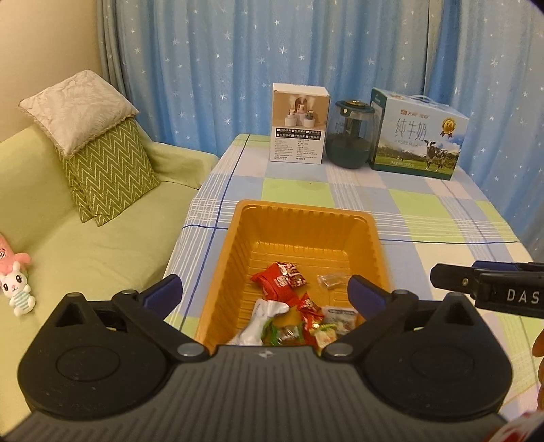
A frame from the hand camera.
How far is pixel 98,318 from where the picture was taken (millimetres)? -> 67 millimetres
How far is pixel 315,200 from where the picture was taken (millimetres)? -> 512 millimetres
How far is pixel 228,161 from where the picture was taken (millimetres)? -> 631 millimetres
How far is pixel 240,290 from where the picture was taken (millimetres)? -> 332 millimetres
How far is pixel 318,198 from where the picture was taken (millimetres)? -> 521 millimetres
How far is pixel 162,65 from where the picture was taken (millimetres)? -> 965 millimetres
